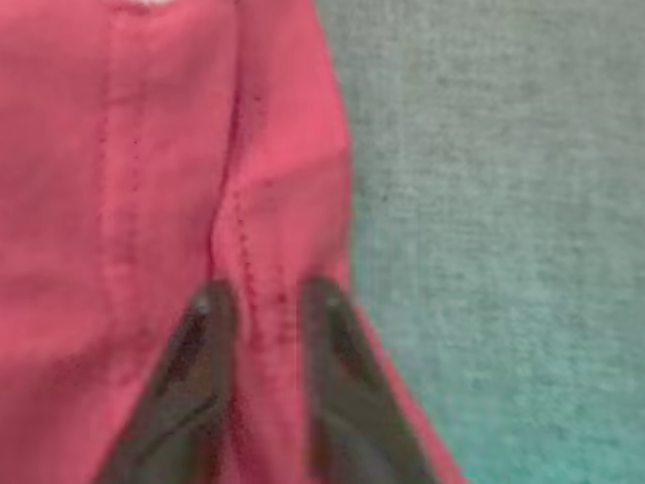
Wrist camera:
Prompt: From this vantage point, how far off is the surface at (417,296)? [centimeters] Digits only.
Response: 9.5

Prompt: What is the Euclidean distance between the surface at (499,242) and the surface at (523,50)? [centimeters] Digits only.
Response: 3.1

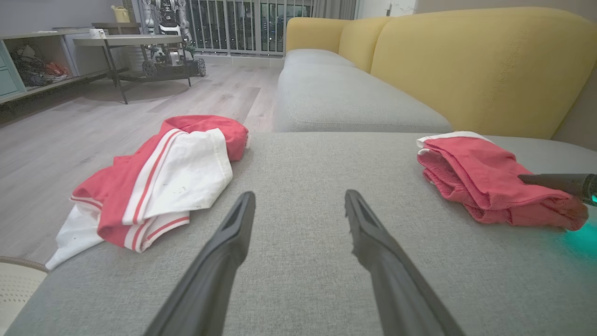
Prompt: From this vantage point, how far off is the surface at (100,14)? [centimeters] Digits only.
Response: 236.9

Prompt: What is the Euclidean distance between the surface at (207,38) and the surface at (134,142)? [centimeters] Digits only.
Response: 321.2

